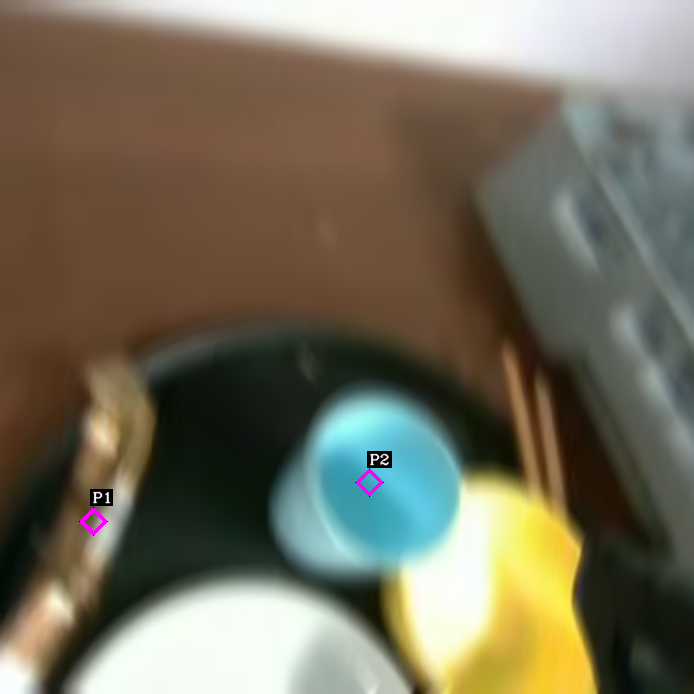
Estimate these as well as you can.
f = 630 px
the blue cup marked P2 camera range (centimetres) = 33.9
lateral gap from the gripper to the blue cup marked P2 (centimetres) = right by 4.9
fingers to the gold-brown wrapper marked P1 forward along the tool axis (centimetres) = 15.3
